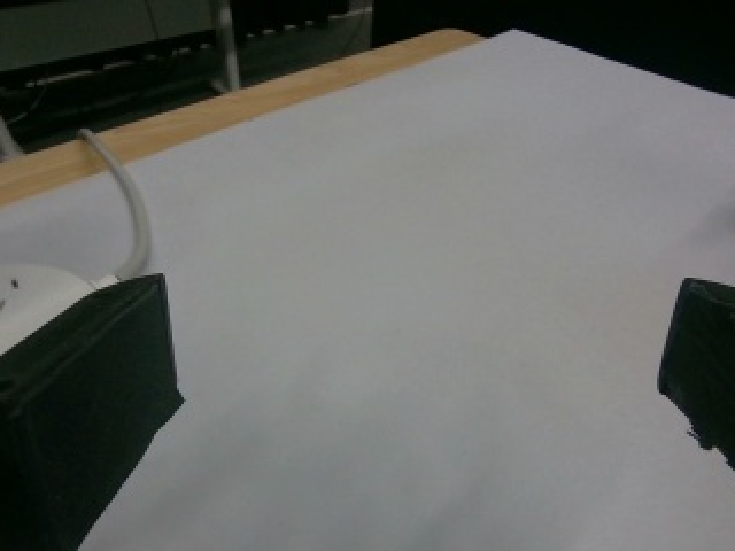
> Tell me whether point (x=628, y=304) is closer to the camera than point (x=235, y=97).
yes
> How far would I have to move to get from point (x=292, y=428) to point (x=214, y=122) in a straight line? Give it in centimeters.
approximately 32.2 centimeters
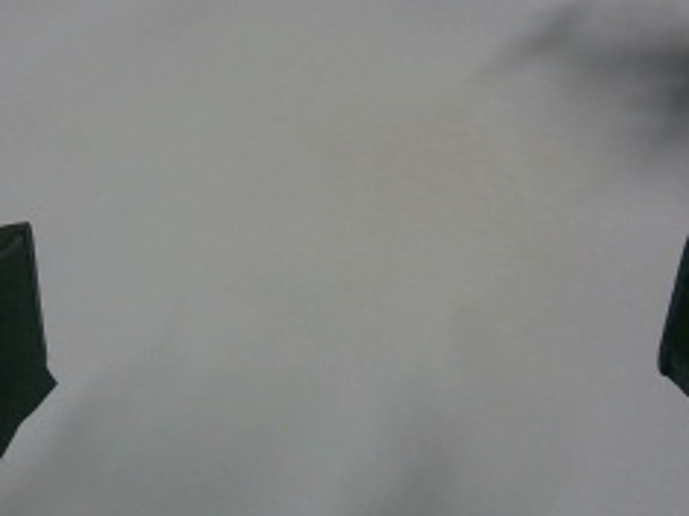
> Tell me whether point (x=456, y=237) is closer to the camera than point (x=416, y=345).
no
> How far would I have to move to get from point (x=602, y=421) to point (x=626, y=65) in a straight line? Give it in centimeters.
approximately 25.1 centimeters
